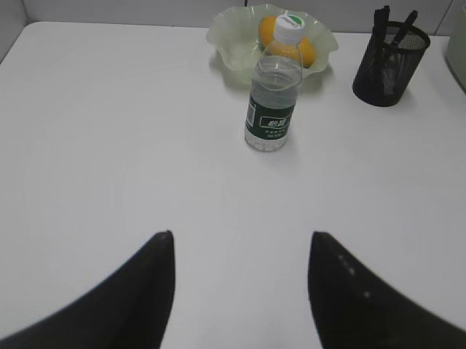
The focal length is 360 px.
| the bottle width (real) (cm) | 5.6 |
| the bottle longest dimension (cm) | 17.1 |
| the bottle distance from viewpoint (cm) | 40.3 |
